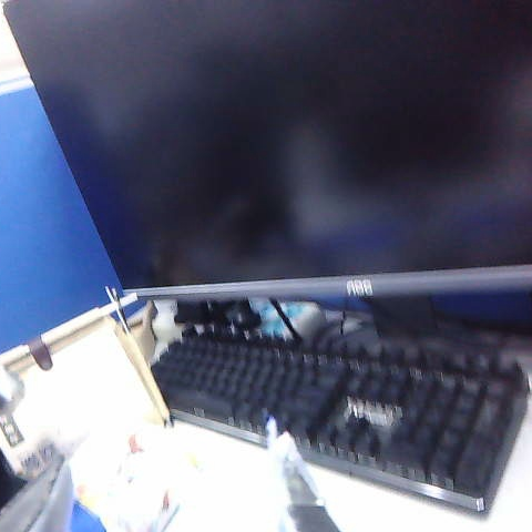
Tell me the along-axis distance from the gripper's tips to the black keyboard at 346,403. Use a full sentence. The axial distance from the jaws to the black keyboard at 346,403 is 27.4 centimeters.
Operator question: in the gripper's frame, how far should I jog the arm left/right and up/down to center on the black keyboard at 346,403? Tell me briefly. Shift 12.1 centimeters to the right and 27.6 centimeters down.
